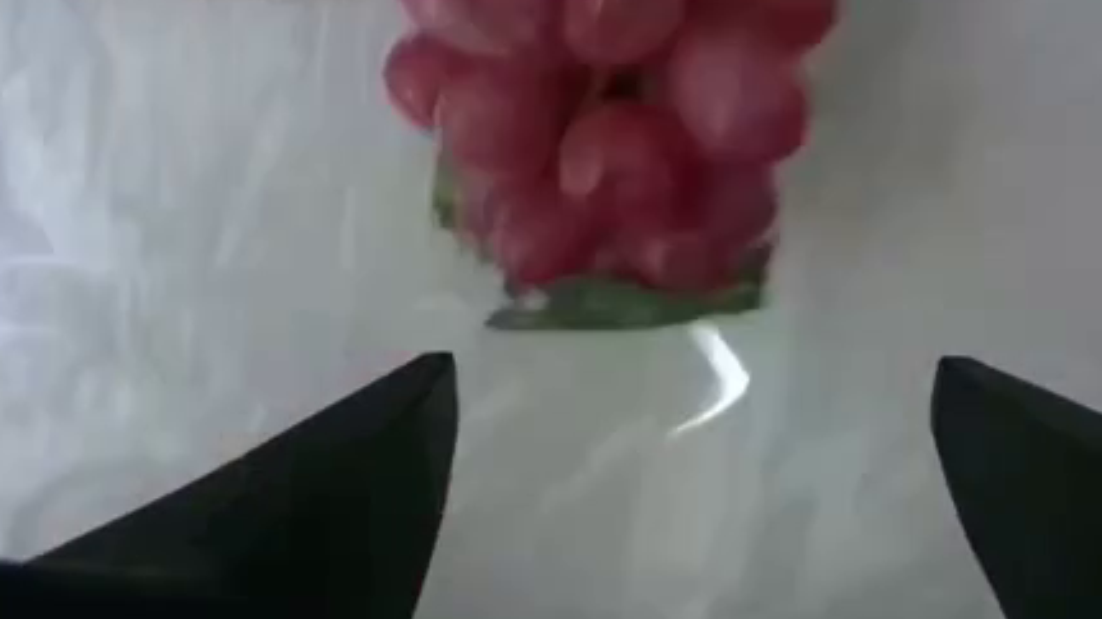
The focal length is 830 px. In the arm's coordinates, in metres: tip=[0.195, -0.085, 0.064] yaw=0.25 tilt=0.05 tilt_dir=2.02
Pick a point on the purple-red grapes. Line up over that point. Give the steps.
Purple-red grapes: pixel (630, 34)
Where the gripper would land: (678, 253)
Error right in the picture ≈ -0.009 m
Error up in the picture ≈ 0.046 m
Picture right, in the arm's axes = (cos(yaw), sin(yaw)) = (cos(0.25), sin(0.25)) = (0.969, 0.247)
Picture up, in the arm's axes = (-sin(yaw), cos(yaw)) = (-0.247, 0.969)
Move = error right × picture right + error up × picture up = -0.009 × (0.969, 0.247) + 0.046 × (-0.247, 0.969) = (-0.020, 0.042) m
New position = tip + move = (0.195, -0.085) + (-0.020, 0.042) = (0.175, -0.043) m
Length of the move = √((-0.020)² + 0.042²) = 0.047 m
Already lined up (within 0.02 m)? 0.047 ≥ 0.02, so no
